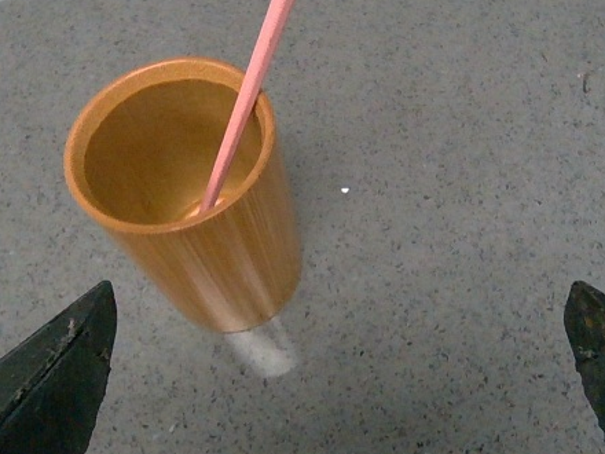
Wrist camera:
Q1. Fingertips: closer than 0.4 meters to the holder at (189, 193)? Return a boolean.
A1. True

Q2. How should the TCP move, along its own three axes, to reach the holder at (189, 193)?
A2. 0.058 meters to the left, then 0.080 meters down, then 0.163 meters forward

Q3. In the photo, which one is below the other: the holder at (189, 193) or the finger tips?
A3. The finger tips

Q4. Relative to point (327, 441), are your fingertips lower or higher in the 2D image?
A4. Higher

